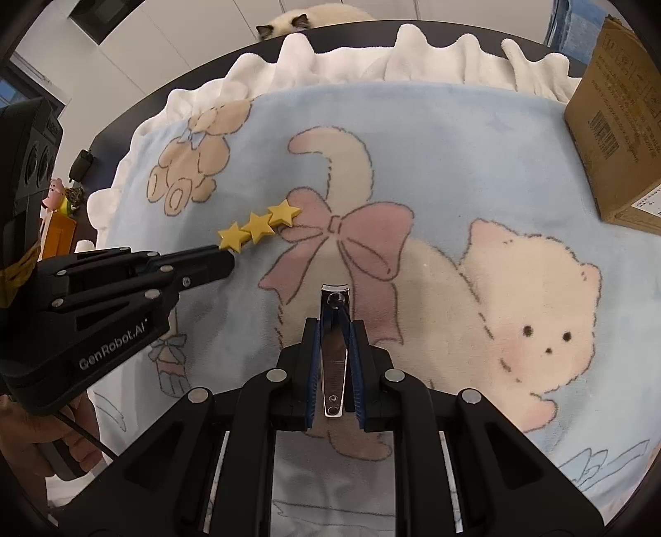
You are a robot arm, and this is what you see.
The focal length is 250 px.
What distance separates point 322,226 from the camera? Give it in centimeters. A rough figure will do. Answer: 14 cm
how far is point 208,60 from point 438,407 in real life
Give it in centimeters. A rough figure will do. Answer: 46 cm
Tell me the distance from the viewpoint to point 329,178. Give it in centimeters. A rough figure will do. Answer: 15 cm
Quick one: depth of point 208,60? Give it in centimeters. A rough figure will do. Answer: 26 cm
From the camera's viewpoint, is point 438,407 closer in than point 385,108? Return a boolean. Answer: true
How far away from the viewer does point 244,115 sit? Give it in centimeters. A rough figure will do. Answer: 18 cm
